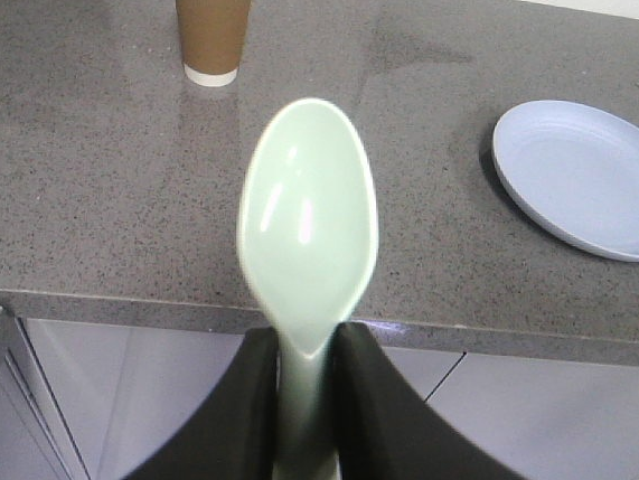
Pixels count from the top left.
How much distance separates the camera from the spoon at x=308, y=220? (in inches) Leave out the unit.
5

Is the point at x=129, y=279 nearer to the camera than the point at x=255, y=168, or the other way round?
point at x=255, y=168

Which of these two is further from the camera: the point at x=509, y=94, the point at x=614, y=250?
point at x=509, y=94

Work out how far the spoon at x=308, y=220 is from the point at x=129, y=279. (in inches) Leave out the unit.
11

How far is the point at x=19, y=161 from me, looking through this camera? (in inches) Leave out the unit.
19

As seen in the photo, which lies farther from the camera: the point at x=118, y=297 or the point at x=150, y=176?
point at x=150, y=176

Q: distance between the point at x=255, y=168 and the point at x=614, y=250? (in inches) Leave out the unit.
18

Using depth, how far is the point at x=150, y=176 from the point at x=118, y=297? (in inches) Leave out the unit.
6

